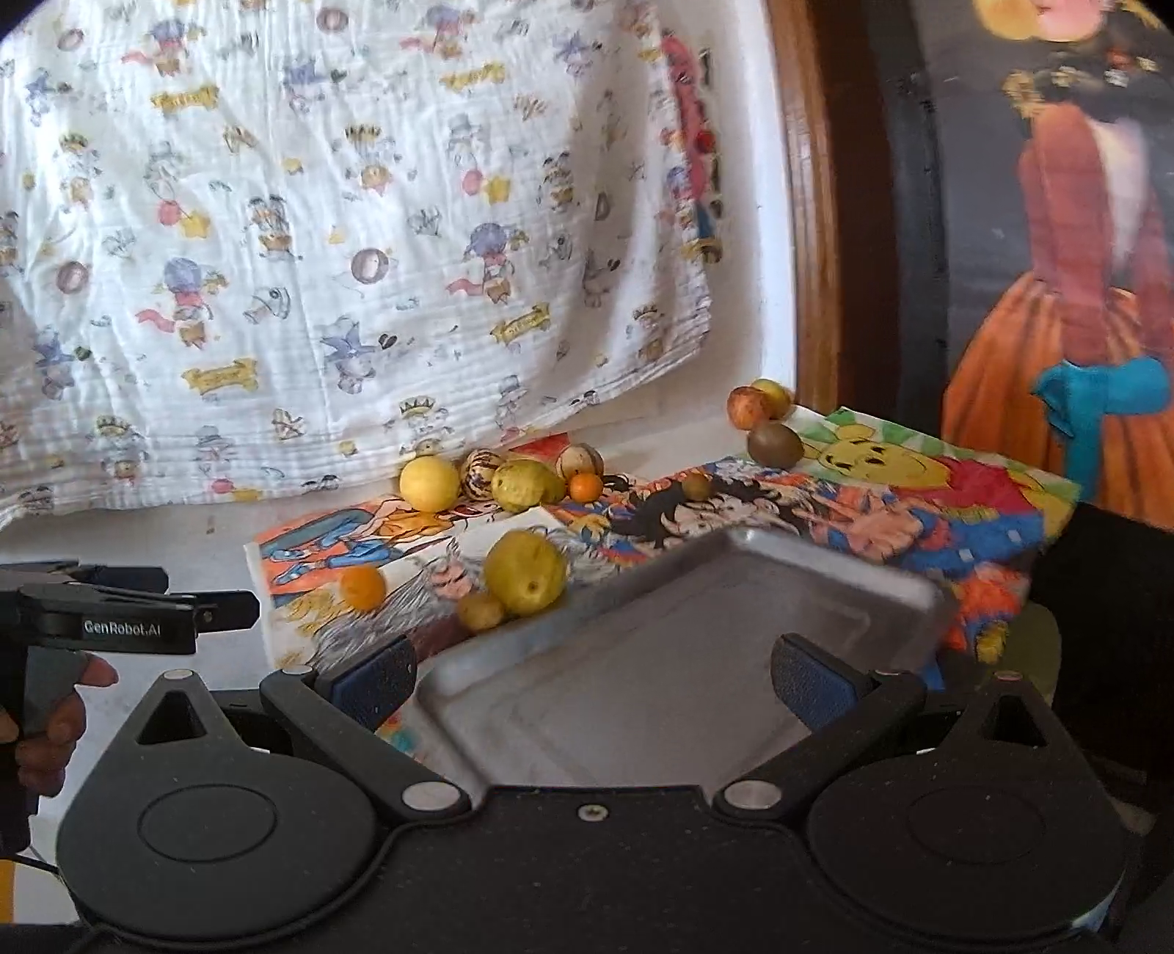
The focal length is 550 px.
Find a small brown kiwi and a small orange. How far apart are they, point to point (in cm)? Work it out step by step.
Small brown kiwi: at (772, 442), depth ~ 56.0 cm
Small orange: at (360, 584), depth ~ 34.6 cm
Offset in the image plane ~ 36.8 cm
Depth offset = 56.0 - 34.6 = 21.4 cm
Distance = sqrt(offset in the image plane**2 + depth offset**2) = sqrt(36.8**2 + 21.4**2) = 42.6 cm
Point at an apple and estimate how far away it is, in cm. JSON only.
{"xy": [748, 405], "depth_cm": 71.1}
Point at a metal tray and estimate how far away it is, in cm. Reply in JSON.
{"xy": [642, 680], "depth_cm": 28.6}
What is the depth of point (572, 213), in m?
0.534
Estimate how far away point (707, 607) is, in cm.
34.4
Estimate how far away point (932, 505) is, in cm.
42.6
